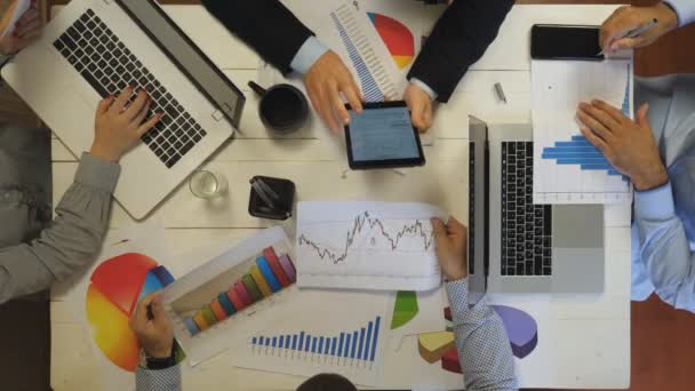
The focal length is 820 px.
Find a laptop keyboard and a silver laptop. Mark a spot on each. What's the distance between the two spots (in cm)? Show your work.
Laptop keyboard: at (122, 73), depth ≈ 165.6 cm
Silver laptop: at (524, 223), depth ≈ 165.3 cm
Offset across the image ≈ 86.6 cm
Depth offset = 165.6 - 165.3 = 0.3 cm
Total distance = √(offset across the image² + depth offset²) = √(86.6² + 0.3²) = 86.6 cm
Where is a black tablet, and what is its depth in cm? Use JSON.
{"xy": [383, 137], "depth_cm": 158.6}
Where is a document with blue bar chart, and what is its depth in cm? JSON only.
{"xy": [565, 135], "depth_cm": 165.1}
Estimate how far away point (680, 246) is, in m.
1.68
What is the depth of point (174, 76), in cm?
165.6
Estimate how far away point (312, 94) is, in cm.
166.3
